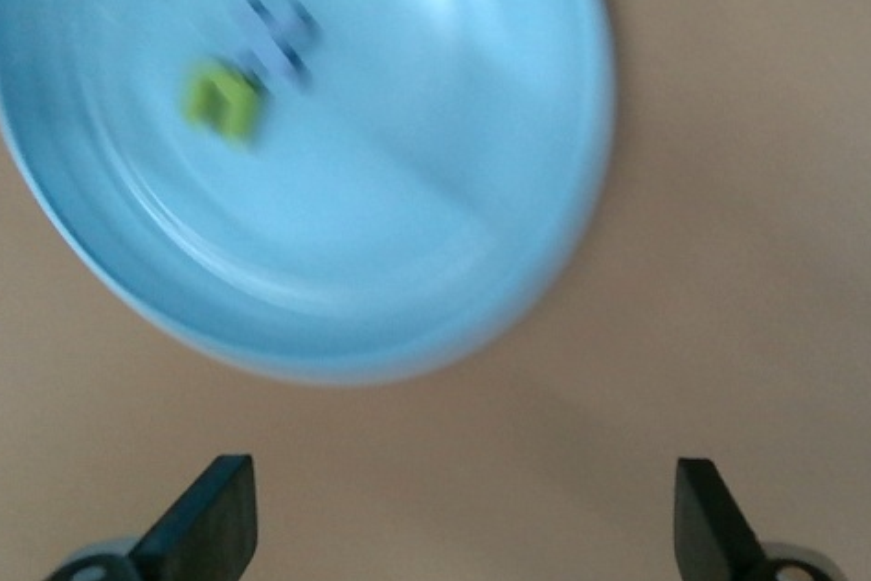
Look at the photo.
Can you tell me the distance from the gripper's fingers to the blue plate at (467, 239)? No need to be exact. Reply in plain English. The distance from the fingertips to the blue plate is 9 cm.
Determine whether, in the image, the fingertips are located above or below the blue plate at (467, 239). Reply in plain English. The fingertips appear below the blue plate at (467, 239) in the image.
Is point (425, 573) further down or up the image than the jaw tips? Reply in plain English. Point (425, 573) is further down in the image.
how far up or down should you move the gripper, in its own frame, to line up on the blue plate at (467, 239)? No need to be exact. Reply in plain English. The gripper's vertical error to the blue plate at (467, 239), expressed in its own frame, is 5 cm up.
